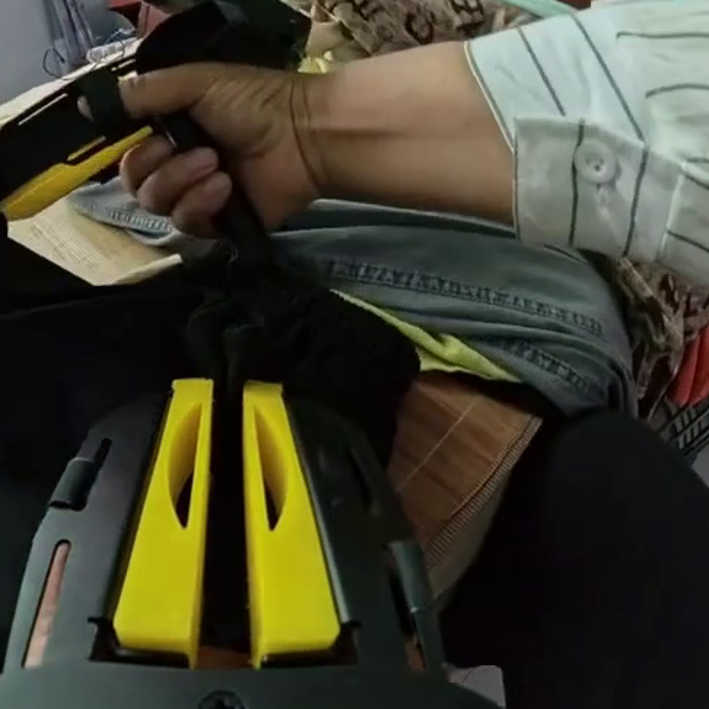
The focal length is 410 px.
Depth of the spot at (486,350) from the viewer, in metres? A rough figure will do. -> The camera is 0.32 metres from the spot at (486,350).
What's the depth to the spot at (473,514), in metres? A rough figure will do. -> Looks like 0.26 metres.
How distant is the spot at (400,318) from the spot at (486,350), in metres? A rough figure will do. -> 0.07 metres
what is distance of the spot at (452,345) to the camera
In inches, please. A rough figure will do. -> The spot at (452,345) sits about 13 inches away.
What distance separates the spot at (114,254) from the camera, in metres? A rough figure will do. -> 0.43 metres.
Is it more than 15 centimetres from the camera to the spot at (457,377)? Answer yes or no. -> yes
